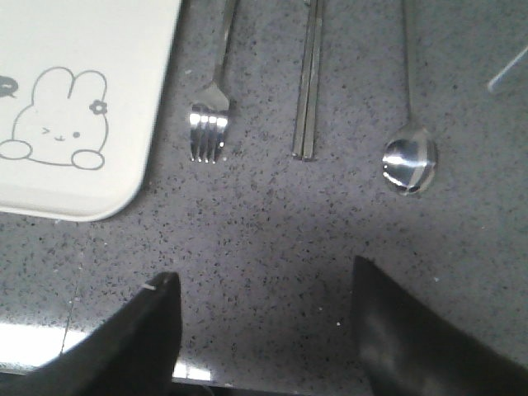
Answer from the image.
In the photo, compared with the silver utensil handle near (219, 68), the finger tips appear lower.
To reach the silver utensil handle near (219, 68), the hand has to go left.
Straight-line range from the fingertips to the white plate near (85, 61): 24.2 cm.
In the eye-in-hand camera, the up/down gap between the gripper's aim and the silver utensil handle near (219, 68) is 5.0 cm up.
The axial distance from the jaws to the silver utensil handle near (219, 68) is 20.1 cm.
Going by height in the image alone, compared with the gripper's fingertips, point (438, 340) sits lower.
